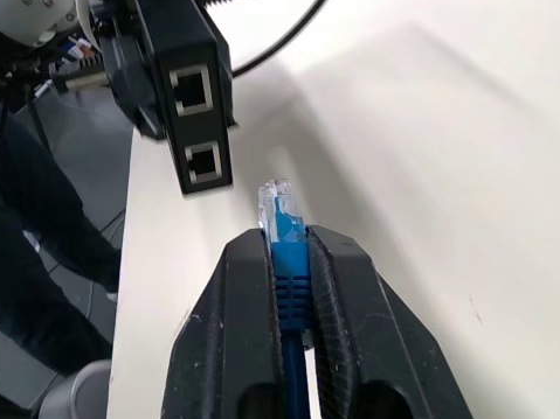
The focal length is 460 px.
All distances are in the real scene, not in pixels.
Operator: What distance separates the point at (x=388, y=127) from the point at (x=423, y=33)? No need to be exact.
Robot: 83 mm
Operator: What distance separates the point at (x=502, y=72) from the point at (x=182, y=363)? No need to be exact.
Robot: 244 mm
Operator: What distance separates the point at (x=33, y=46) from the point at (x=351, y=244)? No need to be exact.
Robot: 253 mm
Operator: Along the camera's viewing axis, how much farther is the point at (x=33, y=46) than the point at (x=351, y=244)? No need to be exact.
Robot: 170 mm
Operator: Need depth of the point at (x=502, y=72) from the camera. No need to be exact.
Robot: 248 mm
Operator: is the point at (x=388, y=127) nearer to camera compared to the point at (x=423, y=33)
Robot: yes
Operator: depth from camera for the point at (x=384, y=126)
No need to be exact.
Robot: 258 mm
